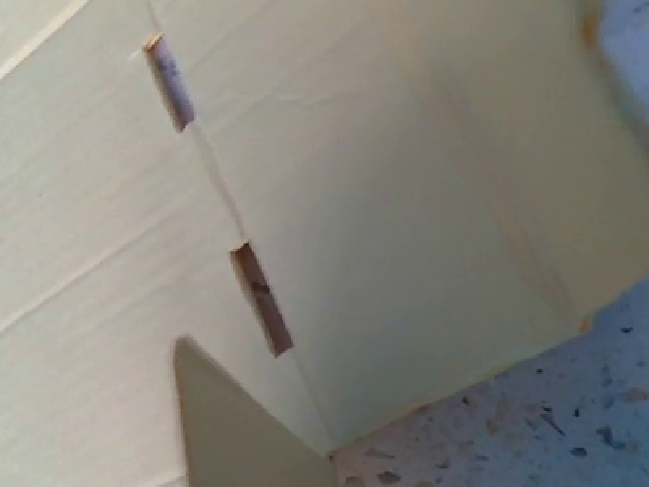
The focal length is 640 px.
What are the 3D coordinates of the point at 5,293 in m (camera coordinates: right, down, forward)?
(-0.070, 0.011, 0.138)

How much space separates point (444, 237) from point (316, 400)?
0.118 feet

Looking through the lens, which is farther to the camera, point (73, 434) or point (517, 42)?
point (73, 434)

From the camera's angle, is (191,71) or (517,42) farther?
(191,71)

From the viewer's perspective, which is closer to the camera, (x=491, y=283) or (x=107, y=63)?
(x=491, y=283)

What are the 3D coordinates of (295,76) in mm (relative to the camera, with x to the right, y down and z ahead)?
(-5, -29, 114)

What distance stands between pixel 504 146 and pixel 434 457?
5.1cm

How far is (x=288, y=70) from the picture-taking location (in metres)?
0.115

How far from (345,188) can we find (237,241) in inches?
0.90

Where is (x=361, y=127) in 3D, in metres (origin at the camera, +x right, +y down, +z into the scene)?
(0.006, -0.020, 0.109)

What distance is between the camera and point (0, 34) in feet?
0.462

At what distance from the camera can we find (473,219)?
10.2 centimetres

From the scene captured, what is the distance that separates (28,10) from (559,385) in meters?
0.130

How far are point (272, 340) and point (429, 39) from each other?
0.058 metres

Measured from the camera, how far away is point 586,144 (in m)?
0.096

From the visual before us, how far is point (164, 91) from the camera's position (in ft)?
0.408

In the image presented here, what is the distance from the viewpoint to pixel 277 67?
0.379ft

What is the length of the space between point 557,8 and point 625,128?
0.069ft

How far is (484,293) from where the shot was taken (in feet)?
0.329

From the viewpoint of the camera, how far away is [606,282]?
0.094 meters

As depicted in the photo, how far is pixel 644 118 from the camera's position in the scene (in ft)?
0.306
